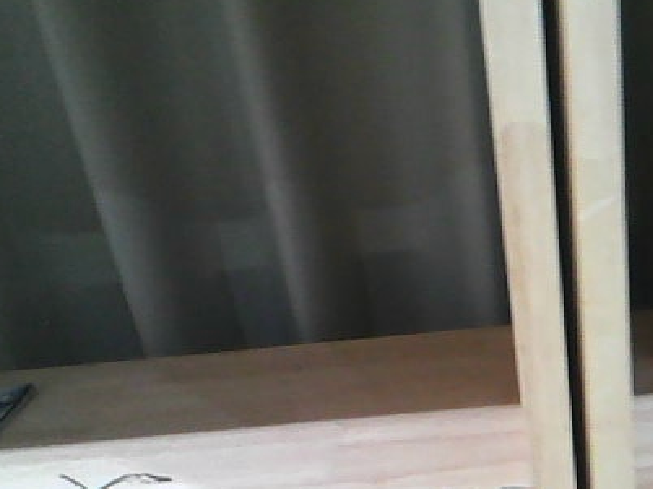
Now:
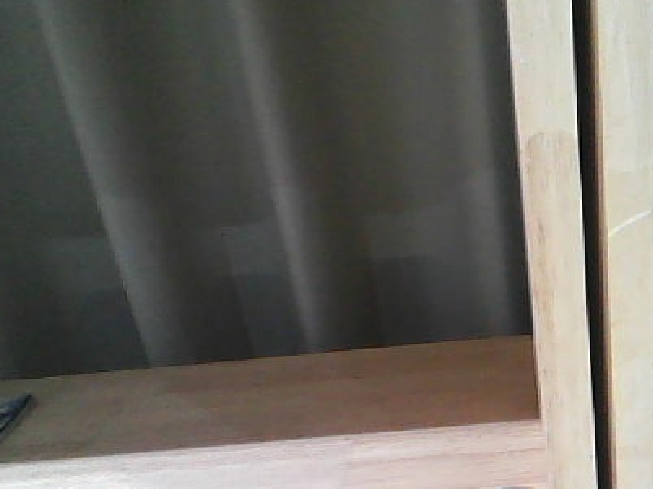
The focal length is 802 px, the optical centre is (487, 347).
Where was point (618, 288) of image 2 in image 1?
[588, 269]
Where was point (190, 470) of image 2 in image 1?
[187, 454]
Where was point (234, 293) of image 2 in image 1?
[228, 286]
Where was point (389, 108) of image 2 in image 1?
[378, 105]
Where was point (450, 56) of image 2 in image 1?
[437, 54]
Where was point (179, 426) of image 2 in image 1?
[176, 413]
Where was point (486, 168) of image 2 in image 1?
[473, 163]
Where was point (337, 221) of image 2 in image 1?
[328, 216]
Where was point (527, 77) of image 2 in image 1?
[500, 71]
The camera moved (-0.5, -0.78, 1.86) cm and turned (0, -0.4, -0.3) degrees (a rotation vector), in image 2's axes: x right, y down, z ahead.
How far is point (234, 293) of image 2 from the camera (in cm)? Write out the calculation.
Match in image 1: (228, 286)
Lens distortion: small
Without the rotation = (228, 286) rotated by (0, 0.4, 0.3) degrees = (234, 285)
Shift in y = 285 − 293 = -8 px, too small to triangulate
Depth by eye ≈ 67.2 cm
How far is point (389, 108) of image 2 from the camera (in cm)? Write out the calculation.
Match in image 1: (378, 105)
Lens distortion: small
Without the rotation = (378, 105) rotated by (0, 0.4, 0.3) degrees = (385, 105)
Shift in x = 385 − 389 = -4 px, too small to triangulate
Depth by eye ≈ 61.6 cm
